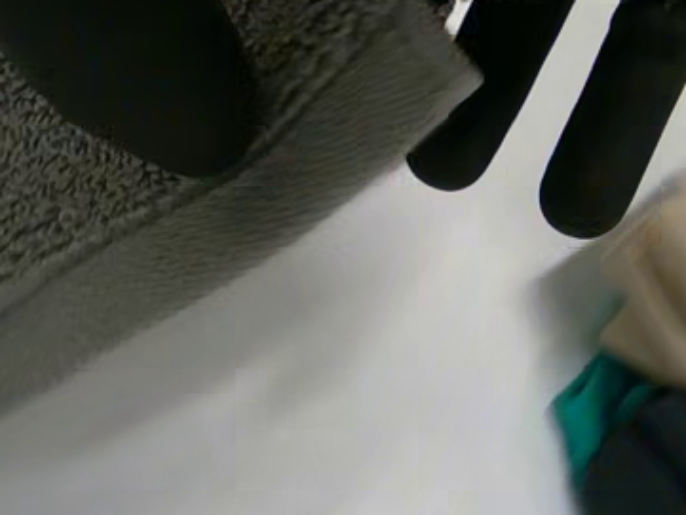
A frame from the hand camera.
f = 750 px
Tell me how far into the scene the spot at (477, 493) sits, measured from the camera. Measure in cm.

27.1

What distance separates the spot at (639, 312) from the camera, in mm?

258

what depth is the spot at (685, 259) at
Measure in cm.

23.7

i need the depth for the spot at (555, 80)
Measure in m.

0.385

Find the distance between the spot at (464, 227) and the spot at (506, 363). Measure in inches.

2.2

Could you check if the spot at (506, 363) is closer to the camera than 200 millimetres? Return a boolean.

false

